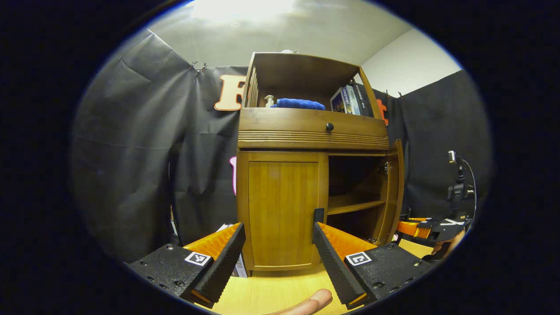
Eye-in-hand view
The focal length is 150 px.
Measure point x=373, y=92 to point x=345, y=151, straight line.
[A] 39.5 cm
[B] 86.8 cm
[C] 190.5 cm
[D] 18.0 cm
A
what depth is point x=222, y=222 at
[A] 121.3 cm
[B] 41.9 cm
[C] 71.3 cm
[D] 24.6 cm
C
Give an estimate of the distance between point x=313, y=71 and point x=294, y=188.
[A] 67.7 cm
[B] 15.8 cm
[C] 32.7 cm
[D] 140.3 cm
A
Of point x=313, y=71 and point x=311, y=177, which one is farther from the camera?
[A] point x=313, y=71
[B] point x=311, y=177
A
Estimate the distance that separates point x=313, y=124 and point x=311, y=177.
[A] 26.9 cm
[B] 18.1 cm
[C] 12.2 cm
B
